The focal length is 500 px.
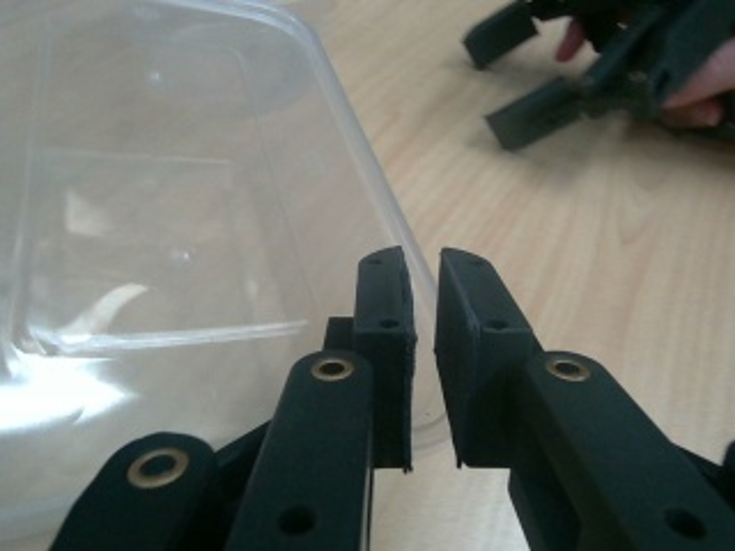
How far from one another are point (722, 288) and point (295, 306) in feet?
0.606

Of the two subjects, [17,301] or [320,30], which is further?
[320,30]

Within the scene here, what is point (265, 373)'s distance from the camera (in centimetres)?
16.9

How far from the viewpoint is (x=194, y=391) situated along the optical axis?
0.532 feet

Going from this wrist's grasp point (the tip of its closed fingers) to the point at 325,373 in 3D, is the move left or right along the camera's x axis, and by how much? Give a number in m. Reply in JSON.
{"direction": "left", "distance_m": 0.017}

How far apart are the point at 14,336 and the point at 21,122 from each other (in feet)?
0.373

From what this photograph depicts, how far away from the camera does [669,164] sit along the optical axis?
0.871 ft

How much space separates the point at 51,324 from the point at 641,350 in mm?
213

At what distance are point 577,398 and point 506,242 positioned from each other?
6.23 inches

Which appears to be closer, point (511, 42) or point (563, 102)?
point (563, 102)

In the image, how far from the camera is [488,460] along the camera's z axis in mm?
83

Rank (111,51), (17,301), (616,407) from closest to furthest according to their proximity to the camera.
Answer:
(616,407) < (17,301) < (111,51)

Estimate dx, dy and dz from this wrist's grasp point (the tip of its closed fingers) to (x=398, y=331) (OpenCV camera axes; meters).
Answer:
(-0.006, 0.001, -0.035)

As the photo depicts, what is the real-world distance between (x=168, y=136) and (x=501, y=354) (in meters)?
0.207

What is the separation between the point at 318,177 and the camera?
0.751ft

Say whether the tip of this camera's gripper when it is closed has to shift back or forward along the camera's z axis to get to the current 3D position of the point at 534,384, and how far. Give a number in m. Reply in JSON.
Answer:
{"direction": "back", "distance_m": 0.045}

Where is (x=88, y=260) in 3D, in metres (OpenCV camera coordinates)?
(-0.103, -0.005, 0.186)

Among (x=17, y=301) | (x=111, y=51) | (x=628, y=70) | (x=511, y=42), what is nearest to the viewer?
(x=17, y=301)

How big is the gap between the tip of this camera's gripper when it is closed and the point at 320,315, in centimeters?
7.8

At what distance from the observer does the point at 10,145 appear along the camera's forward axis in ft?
0.707

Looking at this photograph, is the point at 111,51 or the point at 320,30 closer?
the point at 111,51

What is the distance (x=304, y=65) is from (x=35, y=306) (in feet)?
0.618

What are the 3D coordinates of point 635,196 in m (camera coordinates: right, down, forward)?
(0.134, -0.040, 0.246)

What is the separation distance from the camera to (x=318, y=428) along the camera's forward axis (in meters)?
0.060

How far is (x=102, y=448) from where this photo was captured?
0.468 ft

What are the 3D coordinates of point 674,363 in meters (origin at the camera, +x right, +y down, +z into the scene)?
(0.117, 0.034, 0.187)

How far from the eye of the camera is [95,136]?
0.226 meters
